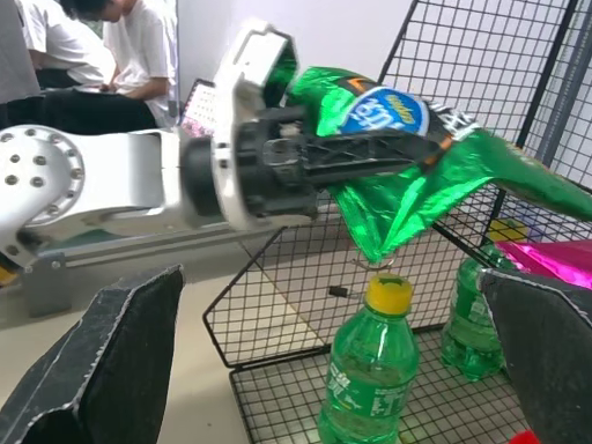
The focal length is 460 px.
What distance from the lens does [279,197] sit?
234mm

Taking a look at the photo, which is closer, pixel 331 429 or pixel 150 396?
pixel 150 396

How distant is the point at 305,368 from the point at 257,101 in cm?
28.1

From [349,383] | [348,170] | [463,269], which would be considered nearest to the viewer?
[348,170]

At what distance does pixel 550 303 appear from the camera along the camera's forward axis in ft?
0.256

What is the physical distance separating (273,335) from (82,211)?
285 millimetres

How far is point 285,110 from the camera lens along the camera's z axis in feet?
0.789

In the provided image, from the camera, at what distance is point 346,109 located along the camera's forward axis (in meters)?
0.235

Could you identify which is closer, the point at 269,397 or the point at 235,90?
the point at 235,90

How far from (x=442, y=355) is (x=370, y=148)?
324 mm

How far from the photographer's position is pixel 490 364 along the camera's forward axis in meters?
0.437

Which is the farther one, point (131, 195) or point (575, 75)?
point (575, 75)

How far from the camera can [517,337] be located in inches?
3.49

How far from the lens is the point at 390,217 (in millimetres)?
220

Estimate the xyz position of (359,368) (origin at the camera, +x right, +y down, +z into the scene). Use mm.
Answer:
(42, 99, 305)

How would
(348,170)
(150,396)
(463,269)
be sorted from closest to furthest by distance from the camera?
1. (150,396)
2. (348,170)
3. (463,269)

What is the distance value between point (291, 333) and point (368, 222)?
28.6cm

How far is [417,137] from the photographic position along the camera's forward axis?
0.712 ft

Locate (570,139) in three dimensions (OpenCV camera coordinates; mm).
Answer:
(474, -142, 781)

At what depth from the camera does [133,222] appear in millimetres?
248

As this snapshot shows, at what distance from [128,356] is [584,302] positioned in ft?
0.243

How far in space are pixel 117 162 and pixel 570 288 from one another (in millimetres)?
223

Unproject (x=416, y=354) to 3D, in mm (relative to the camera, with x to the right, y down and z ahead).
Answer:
(84, 92, 313)
